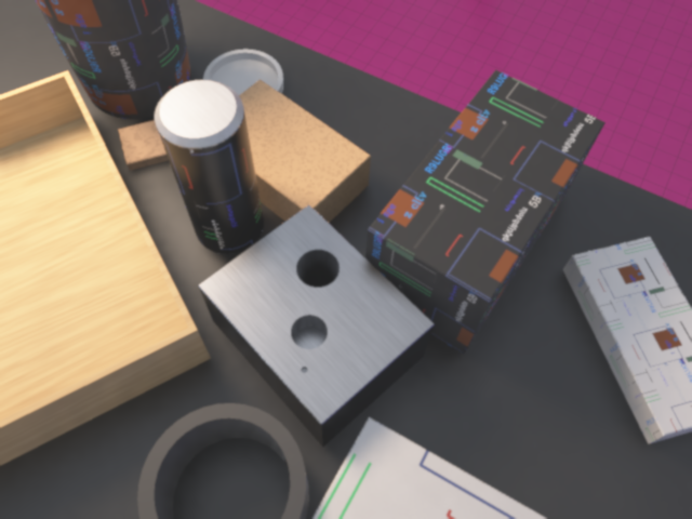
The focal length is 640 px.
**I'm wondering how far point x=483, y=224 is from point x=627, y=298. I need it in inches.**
5.1

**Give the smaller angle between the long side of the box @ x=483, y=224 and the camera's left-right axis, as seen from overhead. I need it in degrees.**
55

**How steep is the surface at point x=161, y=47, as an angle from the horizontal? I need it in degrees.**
88

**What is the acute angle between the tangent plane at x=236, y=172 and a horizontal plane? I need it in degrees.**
90

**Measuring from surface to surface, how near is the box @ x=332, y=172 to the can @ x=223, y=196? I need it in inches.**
0.2

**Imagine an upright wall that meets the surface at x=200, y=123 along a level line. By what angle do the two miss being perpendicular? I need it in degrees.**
0

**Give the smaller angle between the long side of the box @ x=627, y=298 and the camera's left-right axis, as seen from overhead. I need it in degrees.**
75

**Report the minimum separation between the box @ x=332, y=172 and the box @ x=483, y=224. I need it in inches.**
1.9

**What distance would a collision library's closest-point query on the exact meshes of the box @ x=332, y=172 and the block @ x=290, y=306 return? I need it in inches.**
0.2

